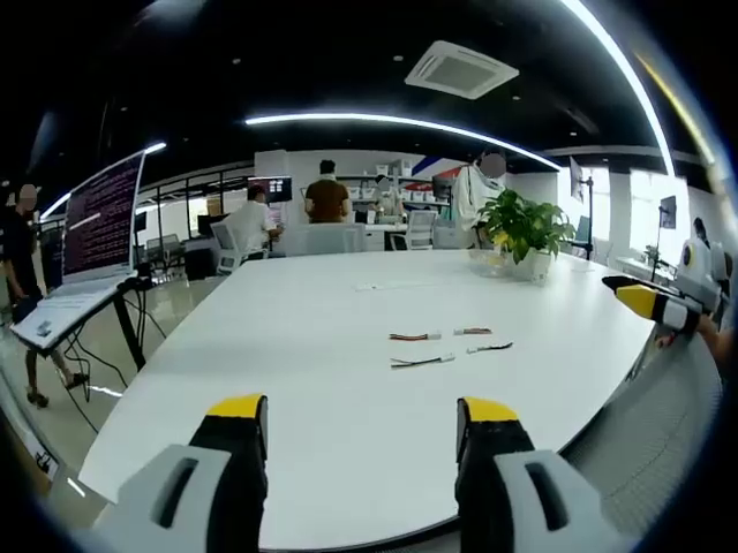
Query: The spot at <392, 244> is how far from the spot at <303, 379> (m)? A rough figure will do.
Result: 3.14 m
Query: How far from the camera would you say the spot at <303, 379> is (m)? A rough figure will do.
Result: 0.31 m
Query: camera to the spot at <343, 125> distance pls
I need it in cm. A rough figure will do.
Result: 396 cm
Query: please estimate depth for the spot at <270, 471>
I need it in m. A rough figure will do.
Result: 0.16 m
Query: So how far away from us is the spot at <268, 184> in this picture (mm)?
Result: 2930 mm
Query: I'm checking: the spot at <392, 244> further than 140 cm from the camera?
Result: Yep
